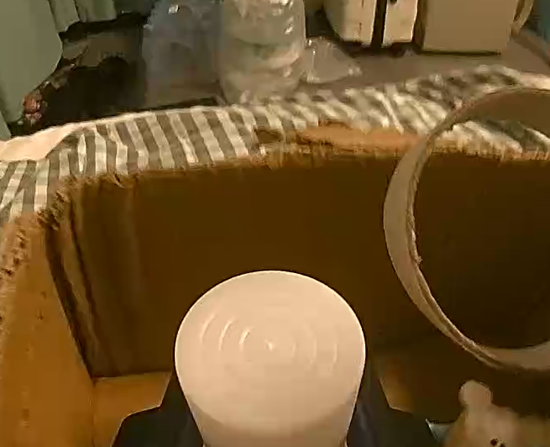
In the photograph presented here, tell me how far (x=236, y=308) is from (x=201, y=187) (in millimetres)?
82

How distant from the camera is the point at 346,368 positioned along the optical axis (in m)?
0.097

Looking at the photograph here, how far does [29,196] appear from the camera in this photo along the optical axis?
1.211 feet

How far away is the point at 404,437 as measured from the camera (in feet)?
0.300

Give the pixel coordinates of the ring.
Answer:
[518,236]

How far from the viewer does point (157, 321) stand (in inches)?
9.14

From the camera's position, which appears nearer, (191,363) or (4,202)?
(191,363)

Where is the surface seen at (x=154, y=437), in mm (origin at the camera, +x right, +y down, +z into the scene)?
(-23, 40, 90)

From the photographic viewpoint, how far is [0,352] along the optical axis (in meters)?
0.135

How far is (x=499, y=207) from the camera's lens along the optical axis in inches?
8.37

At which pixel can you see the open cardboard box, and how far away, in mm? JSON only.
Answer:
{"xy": [140, 236], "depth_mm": 191}

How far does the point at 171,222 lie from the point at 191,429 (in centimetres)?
10.2

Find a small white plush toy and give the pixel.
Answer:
[510,442]

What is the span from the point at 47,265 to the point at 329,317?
122 millimetres

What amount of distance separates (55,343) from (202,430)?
0.119 meters

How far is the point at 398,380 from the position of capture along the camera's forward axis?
27.8 centimetres

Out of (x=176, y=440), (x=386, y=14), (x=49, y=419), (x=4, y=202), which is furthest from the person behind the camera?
(x=386, y=14)

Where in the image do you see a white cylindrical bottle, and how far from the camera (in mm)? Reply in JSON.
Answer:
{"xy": [270, 387], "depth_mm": 96}

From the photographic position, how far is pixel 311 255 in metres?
0.216

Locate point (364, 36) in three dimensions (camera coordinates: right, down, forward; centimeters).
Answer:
(33.2, -70.3, 183.1)

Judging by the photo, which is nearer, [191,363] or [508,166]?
[191,363]
